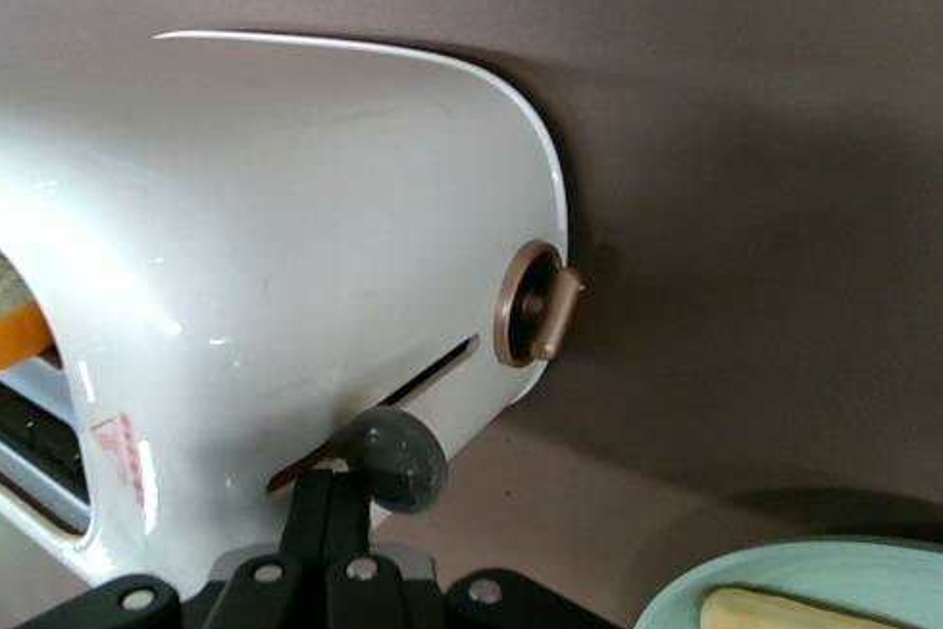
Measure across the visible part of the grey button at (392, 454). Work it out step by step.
Physical span: about 2.3 cm
Opposite edges: (358, 417), (433, 499)
Span in pixels = sqrt((433 - 358)^2 + (499 - 417)^2) = 111 px
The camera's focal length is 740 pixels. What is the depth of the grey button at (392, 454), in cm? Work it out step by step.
Depth = focal length * physical span / span in pixels = 740 * 2.3 / 111 = 15.3 cm
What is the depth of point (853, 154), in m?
0.20
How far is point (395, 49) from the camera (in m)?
0.26
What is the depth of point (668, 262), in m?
0.24
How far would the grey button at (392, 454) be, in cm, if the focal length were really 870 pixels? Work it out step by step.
Depth = focal length * physical span / span in pixels = 870 * 2.3 / 111 = 18.0 cm
